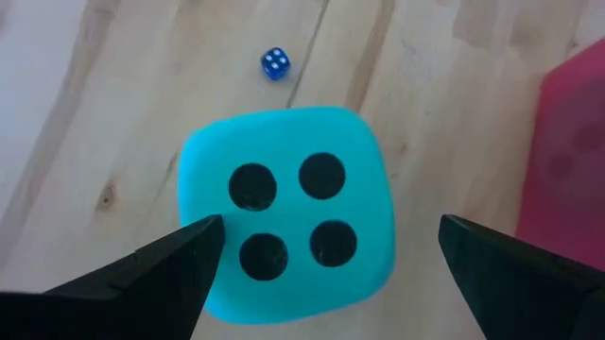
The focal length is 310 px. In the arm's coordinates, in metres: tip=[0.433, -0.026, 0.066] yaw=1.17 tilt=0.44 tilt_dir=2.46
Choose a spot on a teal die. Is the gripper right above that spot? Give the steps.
Teal die: at (282, 171)
Going straight down, the gripper lands at: (329, 224)
Offset right in the picture ≈ -0.018 m
Offset up in the picture ≈ 0.020 m
Picture right, in the arm's axes = (cos(yaw), sin(yaw)) = (cos(1.17), sin(1.17)) = (0.390, 0.921)
Picture up, in the arm's axes = (-sin(yaw), cos(yaw)) = (-0.921, 0.390)
Move = offset right × picture right + offset up × picture up = -0.018 × (0.390, 0.921) + 0.020 × (-0.921, 0.390) = (-0.025, -0.009) m
Target = tip + move = (0.433, -0.026) + (-0.025, -0.009) = (0.408, -0.035) m
Length of the move = √((-0.025)² + (-0.009)²) = 0.027 m
Lined up (within 0.02 m)? 0.027 ≥ 0.02, so no
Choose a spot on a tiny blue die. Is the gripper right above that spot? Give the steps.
Tiny blue die: at (274, 59)
Going straight down, the gripper lands at: (329, 224)
Offset right in the picture ≈ -0.019 m
Offset up in the picture ≈ 0.092 m
Picture right, in the arm's axes = (cos(yaw), sin(yaw)) = (cos(1.17), sin(1.17)) = (0.390, 0.921)
Picture up, in the arm's axes = (-sin(yaw), cos(yaw)) = (-0.921, 0.390)
Move = offset right × picture right + offset up × picture up = -0.019 × (0.390, 0.921) + 0.092 × (-0.921, 0.390) = (-0.092, 0.018) m
Target = tip + move = (0.433, -0.026) + (-0.092, 0.018) = (0.341, -0.008) m
Length of the move = √((-0.092)² + 0.018²) = 0.094 m
Lined up (within 0.02 m)? 0.094 ≥ 0.02, so no
